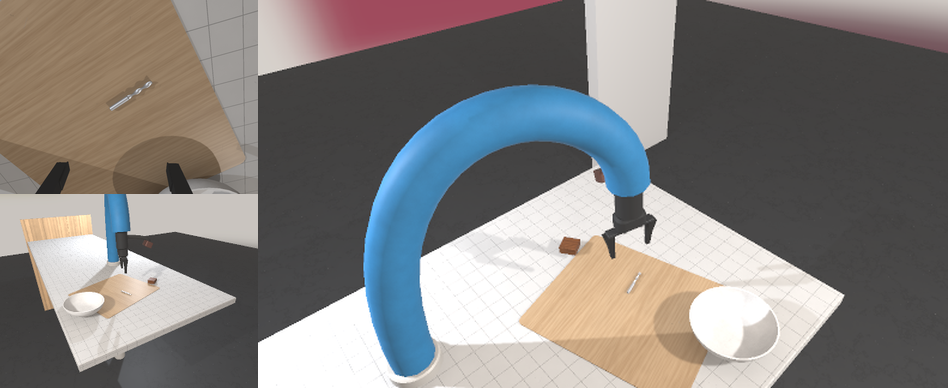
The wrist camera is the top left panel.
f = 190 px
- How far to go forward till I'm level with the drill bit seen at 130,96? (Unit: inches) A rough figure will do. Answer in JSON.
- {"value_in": 4}
